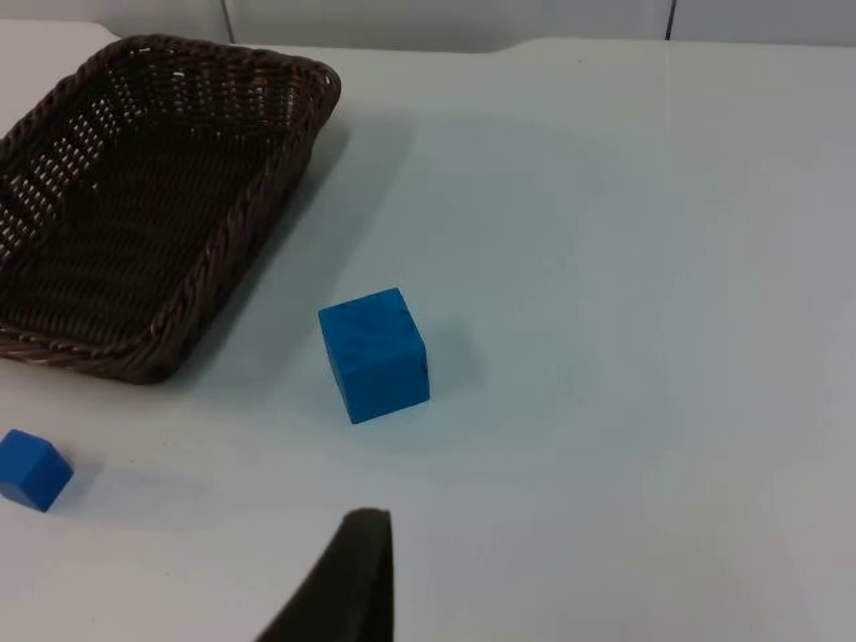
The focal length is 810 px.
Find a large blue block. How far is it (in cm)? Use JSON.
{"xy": [375, 356], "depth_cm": 44.0}
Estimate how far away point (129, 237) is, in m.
0.569
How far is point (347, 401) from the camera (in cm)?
45.7
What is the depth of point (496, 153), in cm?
63.1
